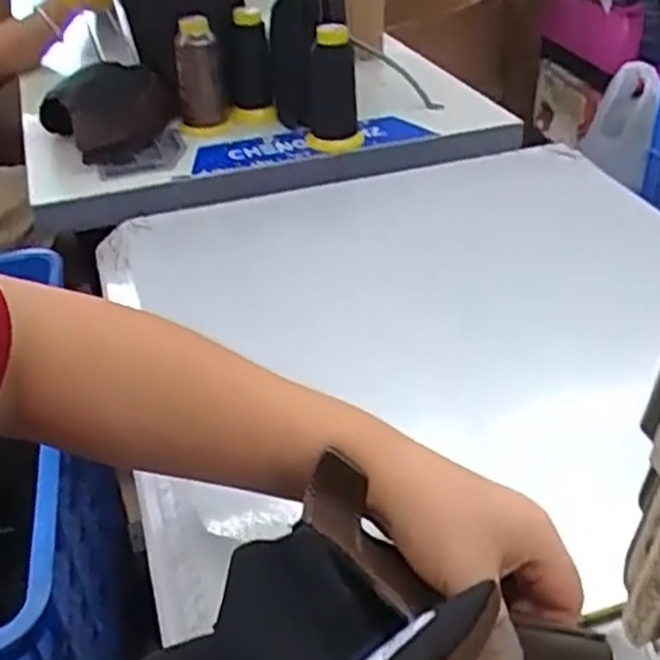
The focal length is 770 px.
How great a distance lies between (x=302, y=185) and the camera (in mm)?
789

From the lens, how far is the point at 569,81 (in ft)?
5.501

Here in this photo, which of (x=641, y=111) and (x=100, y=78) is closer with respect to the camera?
(x=100, y=78)

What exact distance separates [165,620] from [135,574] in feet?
2.196

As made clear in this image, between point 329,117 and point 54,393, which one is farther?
point 329,117

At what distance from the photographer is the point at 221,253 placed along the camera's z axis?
813 millimetres

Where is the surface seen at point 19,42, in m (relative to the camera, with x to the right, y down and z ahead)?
(-0.411, -0.381, 1.017)

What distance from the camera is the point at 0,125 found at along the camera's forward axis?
1.117 metres

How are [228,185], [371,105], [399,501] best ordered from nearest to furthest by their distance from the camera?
[399,501]
[228,185]
[371,105]

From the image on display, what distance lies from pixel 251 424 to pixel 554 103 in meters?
1.611

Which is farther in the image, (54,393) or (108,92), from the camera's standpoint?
(108,92)

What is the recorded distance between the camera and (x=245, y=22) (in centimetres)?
80.3

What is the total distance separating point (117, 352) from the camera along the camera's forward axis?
0.387 metres

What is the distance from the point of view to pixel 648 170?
1.441 metres

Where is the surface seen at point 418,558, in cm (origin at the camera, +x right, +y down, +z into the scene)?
(4.3, 11.0, 37.1)

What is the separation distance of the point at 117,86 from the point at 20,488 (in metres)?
0.450

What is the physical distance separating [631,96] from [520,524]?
136.8 centimetres

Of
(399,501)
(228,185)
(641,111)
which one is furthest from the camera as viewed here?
(641,111)

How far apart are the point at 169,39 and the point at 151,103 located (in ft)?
0.217

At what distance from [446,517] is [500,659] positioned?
0.219 feet

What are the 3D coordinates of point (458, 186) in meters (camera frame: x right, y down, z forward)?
(0.134, -0.150, 0.808)

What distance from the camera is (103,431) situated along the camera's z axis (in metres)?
0.389

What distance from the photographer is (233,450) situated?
391 millimetres
